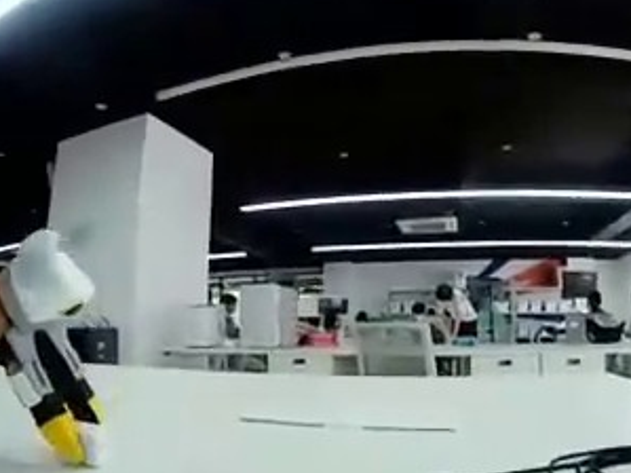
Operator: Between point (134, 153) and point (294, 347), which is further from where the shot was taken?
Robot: Point (134, 153)
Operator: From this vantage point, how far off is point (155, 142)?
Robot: 3.38 m
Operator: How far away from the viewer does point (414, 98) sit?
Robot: 3.49 m
